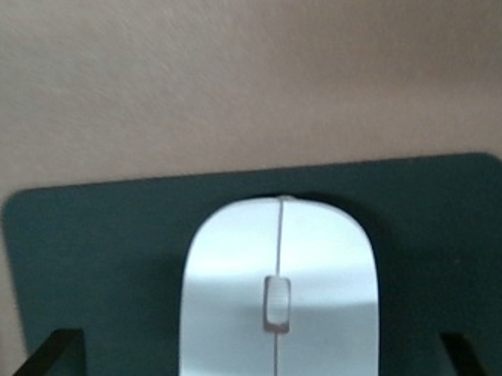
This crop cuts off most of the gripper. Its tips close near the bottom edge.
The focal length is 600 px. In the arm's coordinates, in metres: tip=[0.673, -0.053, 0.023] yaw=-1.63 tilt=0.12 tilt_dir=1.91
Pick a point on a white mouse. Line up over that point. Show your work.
White mouse: pixel (280, 349)
Spot straight below the gripper: (261, 360)
Offset right in the image ≈ 0.006 m
Offset up in the image ≈ 0.003 m
Image right, in the arm's axes = (cos(yaw), sin(yaw)) = (cos(-1.63), sin(-1.63)) = (-0.059, -0.998)
Image up, in the arm's axes = (-sin(yaw), cos(yaw)) = (0.998, -0.059)
Move = offset right * image right + offset up * image up = 0.006 * (-0.059, -0.998) + 0.003 * (0.998, -0.059) = (0.003, -0.006) m
Target = tip + move = (0.673, -0.053) + (0.003, -0.006) = (0.676, -0.059) m
Length of the move = sqrt(0.003^2 + (-0.006)^2) = 0.007 m
Lined up already (within 0.02 m)? 0.007 < 0.02, so yes
